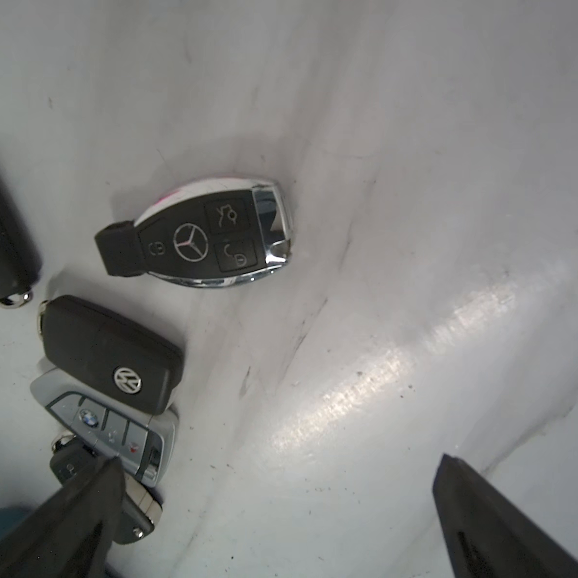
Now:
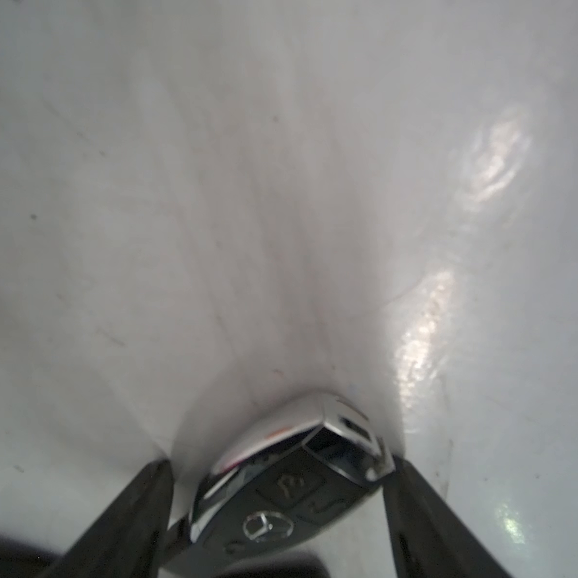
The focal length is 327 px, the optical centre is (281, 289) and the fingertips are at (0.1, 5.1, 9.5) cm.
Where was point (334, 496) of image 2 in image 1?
[245, 248]
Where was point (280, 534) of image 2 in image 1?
[193, 255]
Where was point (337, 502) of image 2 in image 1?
[243, 256]
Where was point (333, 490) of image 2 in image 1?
[247, 242]
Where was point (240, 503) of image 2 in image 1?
[188, 209]
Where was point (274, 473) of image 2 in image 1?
[224, 198]
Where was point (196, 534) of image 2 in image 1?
[142, 219]
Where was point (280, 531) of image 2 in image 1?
[196, 252]
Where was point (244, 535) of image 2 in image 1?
[171, 239]
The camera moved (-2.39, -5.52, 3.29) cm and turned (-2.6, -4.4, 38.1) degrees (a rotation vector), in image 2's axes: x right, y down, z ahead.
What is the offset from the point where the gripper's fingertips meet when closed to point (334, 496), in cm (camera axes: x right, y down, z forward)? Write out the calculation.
Same point in image 1: (245, 248)
Lens distortion: small
With the camera's turn undone = (245, 248) rotated by (2.6, 4.4, -38.1) degrees = (246, 257)
Shift in y = 257 - 496 = -239 px
Pixels from centre = 257 - 289 = -32 px
Depth = (focal length * move down - pixels from centre * move ahead) / shift = (327 * (-5.52) - (-32) * 3.29) / (-239) = (-1805.04 - (-105.28)) / (-239) = -1699.76 / (-239) = 7.1 cm
Right of the camera: about 1.2 cm
Down from the camera: about 4.2 cm
From the fingertips = (right, down, depth) - fingertips = (1.2, 4.2, 7.1) - (0.1, 5.1, 9.5) = (1.1, -0.9, -2.4) cm
Is that point where the fingertips would close? no
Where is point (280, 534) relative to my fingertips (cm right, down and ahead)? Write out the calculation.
Same point in image 1: (193, 255)
Lens distortion: small
With the camera's turn undone = (193, 255) rotated by (2.6, 4.4, -38.1) degrees = (211, 294)
Shift in y = 294 - 534 = -240 px
Pixels from centre = 294 - 289 = 5 px
Depth = (focal length * move down - pixels from centre * move ahead) / shift = (327 * (-5.52) - 5 * 3.29) / (-240) = (-1805.04 - 16.45) / (-240) = -1821.49 / (-240) = 7.6 cm
Right of the camera: about 0.0 cm
Down from the camera: about 5.3 cm
From the fingertips = (right, down, depth) - fingertips = (0.0, 5.3, 7.6) - (0.1, 5.1, 9.5) = (-0.1, 0.2, -1.9) cm
Is that point where the fingertips would close? yes
